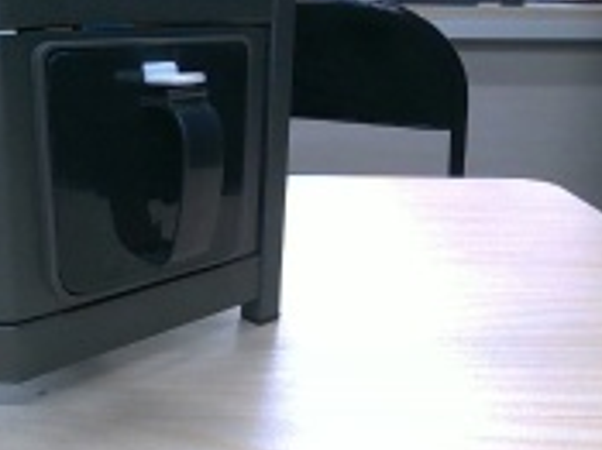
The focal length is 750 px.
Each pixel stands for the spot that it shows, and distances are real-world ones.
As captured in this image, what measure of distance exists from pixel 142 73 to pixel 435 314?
0.476ft

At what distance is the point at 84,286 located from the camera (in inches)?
7.57

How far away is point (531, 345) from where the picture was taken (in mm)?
260

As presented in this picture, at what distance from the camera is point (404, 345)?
25.2cm

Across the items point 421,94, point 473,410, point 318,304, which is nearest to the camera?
point 473,410

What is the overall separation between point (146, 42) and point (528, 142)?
1.62 metres

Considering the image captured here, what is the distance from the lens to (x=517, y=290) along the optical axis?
31.2 cm

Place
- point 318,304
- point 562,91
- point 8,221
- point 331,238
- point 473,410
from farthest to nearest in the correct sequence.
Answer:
point 562,91
point 331,238
point 318,304
point 473,410
point 8,221

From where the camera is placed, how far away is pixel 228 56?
0.702 feet

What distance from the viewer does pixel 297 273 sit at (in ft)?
1.04

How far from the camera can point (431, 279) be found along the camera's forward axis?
12.50 inches

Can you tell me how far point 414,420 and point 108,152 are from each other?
0.353ft

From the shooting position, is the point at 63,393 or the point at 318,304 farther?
the point at 318,304

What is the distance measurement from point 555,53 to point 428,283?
1486mm

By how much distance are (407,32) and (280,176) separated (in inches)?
30.04

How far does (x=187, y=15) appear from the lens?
0.667 feet

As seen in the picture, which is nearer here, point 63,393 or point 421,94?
point 63,393

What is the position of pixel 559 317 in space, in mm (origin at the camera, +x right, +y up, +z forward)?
(92, -33, 284)

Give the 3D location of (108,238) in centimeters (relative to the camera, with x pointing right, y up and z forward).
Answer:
(-5.1, -0.4, 19.5)

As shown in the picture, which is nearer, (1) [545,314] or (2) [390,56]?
(1) [545,314]

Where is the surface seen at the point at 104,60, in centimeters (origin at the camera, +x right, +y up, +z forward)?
(-4.9, 4.1, 18.3)

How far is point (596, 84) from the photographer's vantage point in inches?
66.23

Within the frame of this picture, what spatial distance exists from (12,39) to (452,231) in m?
0.27
